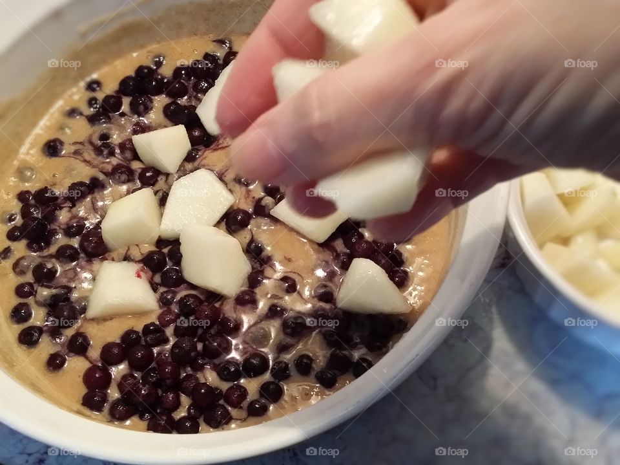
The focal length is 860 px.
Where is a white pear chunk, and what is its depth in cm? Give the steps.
Position in the image: (376, 185)
Endpoints: (319, 195), (422, 173)
Apparent size = sqrt((422 - 319)^2 + (195 - 173)^2) = 105 px
Real size: about 3.5 cm
Distance from the camera = focal length * real size / apparent size = 860 * 3.5 / 105 = 28.7 cm
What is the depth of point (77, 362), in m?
0.403
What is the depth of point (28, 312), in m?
0.419
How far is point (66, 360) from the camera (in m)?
0.404
